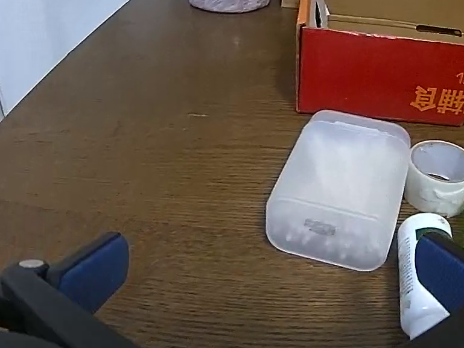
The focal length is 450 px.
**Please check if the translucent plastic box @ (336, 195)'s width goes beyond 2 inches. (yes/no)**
yes

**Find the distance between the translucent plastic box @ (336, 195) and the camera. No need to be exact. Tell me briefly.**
The translucent plastic box @ (336, 195) sits about 8 inches away.

